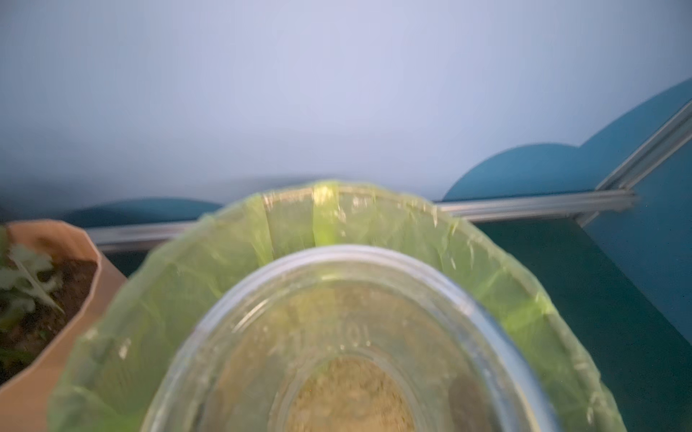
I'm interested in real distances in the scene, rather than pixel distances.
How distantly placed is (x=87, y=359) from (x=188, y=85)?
279mm

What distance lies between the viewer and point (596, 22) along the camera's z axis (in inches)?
11.34

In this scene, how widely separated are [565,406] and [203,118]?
16.15 inches

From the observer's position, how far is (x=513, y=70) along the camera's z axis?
12.53 inches

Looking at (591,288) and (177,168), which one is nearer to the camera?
(177,168)

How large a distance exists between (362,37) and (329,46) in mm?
38

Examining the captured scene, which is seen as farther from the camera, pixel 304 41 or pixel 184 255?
pixel 304 41

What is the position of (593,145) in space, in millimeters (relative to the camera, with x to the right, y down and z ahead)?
(469, -151, 450)

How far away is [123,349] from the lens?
0.122 metres

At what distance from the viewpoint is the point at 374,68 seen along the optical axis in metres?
0.295

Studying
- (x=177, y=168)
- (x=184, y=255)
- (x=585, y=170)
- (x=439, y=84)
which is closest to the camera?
(x=184, y=255)

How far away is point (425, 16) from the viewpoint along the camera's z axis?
26.1 cm

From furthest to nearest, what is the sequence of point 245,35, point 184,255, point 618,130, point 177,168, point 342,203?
point 618,130
point 177,168
point 245,35
point 342,203
point 184,255

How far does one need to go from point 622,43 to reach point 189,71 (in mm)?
534

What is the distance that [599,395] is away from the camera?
4.68 inches

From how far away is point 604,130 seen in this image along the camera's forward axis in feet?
1.392

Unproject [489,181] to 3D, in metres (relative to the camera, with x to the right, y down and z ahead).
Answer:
(0.301, -0.094, 0.492)

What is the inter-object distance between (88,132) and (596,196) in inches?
35.90

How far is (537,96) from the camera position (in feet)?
1.163

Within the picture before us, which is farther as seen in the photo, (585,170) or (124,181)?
(585,170)

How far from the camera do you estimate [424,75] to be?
1.010ft

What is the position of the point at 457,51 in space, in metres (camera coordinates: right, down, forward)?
(0.140, -0.204, 0.292)

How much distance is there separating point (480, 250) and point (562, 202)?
1.833 feet
